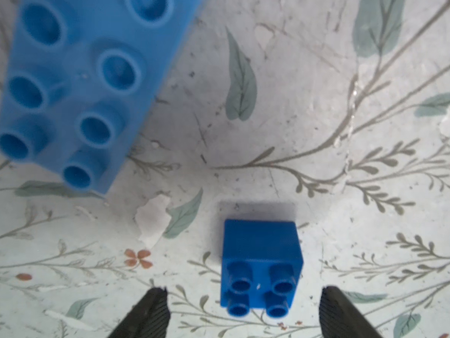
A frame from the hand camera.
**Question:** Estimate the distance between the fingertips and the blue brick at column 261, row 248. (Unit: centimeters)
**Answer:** My estimate: 1.8 cm.

